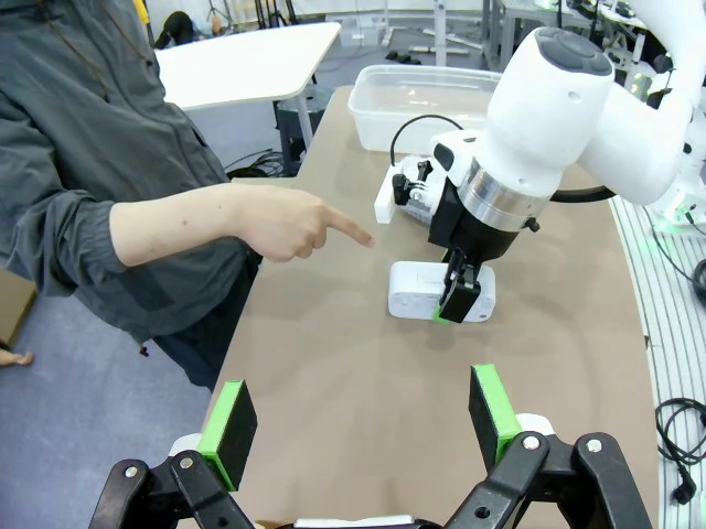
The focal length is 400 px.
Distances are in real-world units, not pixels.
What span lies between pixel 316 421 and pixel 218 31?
449.7 centimetres

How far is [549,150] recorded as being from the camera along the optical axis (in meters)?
0.273

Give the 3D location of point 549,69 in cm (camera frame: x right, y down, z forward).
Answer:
(13.3, -13.9, 23.0)

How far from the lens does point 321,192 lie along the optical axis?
70.8cm

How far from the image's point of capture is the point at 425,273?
497 mm

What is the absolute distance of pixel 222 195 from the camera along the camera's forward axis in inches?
15.76

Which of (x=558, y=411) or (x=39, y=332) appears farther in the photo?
(x=39, y=332)

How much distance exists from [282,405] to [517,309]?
344 mm

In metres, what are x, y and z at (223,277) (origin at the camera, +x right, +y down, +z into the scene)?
(-0.236, 0.011, 0.687)

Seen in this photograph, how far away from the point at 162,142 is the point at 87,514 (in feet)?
5.031

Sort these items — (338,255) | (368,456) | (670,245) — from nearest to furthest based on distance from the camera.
(368,456) < (338,255) < (670,245)

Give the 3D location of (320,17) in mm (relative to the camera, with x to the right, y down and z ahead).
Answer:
(-361, -2553, 3465)

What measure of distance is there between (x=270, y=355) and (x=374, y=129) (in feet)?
1.459

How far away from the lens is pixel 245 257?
0.760 metres

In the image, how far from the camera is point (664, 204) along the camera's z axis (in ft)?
2.455

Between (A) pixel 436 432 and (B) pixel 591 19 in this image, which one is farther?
(B) pixel 591 19

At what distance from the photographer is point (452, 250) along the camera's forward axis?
418 millimetres

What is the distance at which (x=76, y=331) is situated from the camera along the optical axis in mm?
1671

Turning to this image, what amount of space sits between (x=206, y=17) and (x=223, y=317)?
430.3 cm

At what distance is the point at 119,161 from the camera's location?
0.458 metres

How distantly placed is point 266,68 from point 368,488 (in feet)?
3.676

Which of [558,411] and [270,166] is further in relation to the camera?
[270,166]

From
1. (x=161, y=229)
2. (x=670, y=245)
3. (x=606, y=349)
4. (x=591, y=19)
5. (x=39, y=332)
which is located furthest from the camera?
(x=591, y=19)
